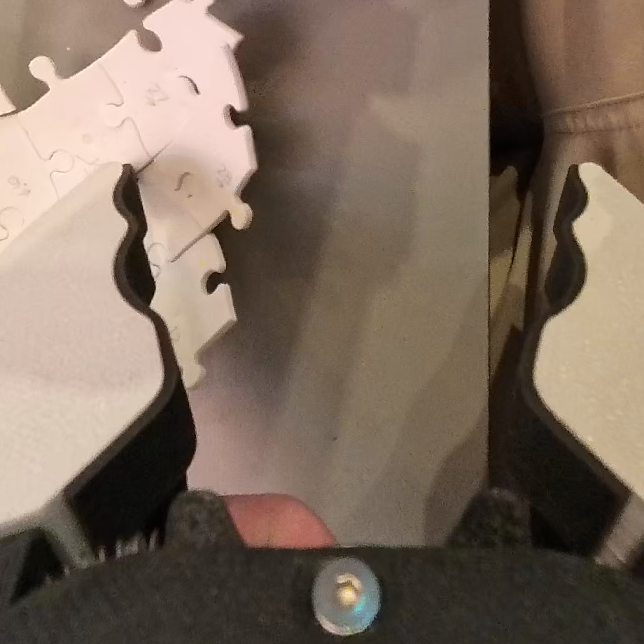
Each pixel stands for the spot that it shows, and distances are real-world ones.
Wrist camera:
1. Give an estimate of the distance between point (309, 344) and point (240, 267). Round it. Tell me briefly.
Around 3 centimeters.
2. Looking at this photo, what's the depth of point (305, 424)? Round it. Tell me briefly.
Approximately 16 centimeters.
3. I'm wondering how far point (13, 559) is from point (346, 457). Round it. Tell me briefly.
approx 10 centimeters
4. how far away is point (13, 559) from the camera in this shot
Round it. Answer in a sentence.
It's roughly 6 centimeters from the lens.
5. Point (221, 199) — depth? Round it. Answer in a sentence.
Point (221, 199) sits about 13 centimeters away.
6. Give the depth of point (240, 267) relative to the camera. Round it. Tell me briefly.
Somewhere near 15 centimeters.
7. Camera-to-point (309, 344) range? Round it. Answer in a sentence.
I'd say 15 centimeters.
